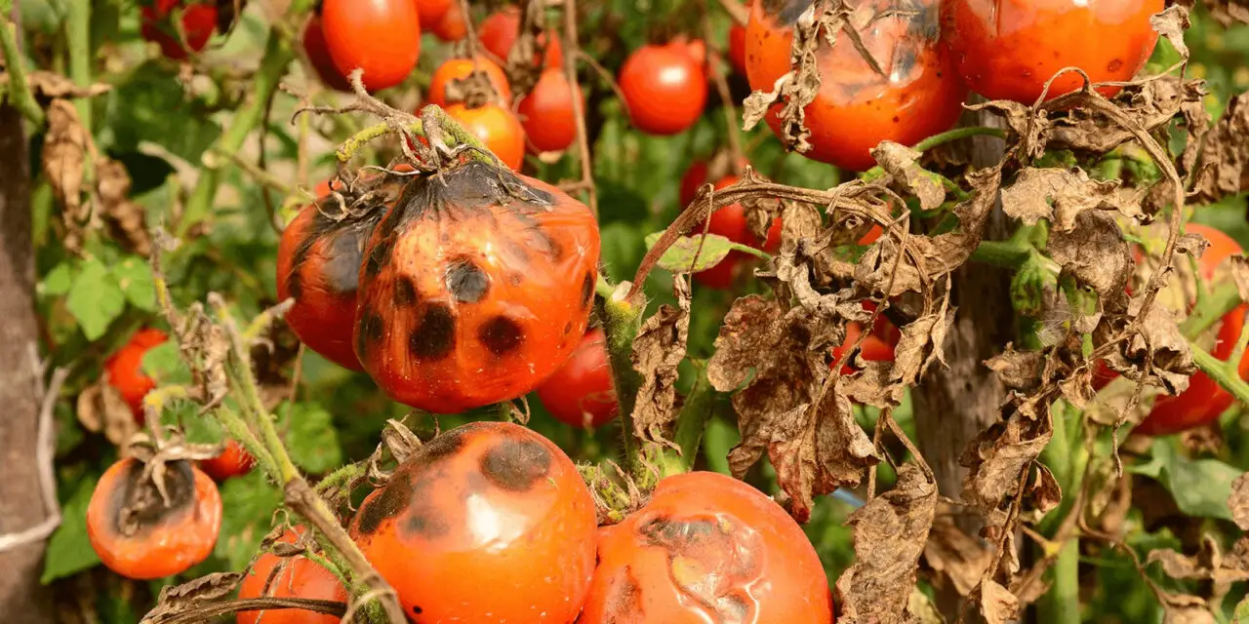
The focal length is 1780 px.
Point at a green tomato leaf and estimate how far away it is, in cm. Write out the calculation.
Location: (95, 299)
Edge pixels: (94, 339), (95, 259)
Size in pixels = √((95 − 94)² + (339 − 259)²) = 80 px
Actual size ≈ 3.3 cm
Depth = focal length × actual size ÷ size in pixels = 1780 × 3.3 ÷ 80 = 73.4 cm
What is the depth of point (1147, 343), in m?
0.467
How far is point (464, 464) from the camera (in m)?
0.441
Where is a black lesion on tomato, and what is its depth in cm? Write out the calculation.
Location: (516, 463)
Edge pixels: (481, 467), (549, 459)
Size in pixels = √((549 − 481)² + (467 − 459)²) = 68 px
Actual size ≈ 1.7 cm
Depth = focal length × actual size ÷ size in pixels = 1780 × 1.7 ÷ 68 = 44.5 cm
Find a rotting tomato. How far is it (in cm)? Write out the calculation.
Location: (475, 289)
Edge pixels: (382, 388), (562, 191)
Size in pixels = √((562 − 382)² + (388 − 191)²) = 267 px
Actual size ≈ 6.8 cm
Depth = focal length × actual size ÷ size in pixels = 1780 × 6.8 ÷ 267 = 45.3 cm
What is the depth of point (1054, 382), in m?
0.476
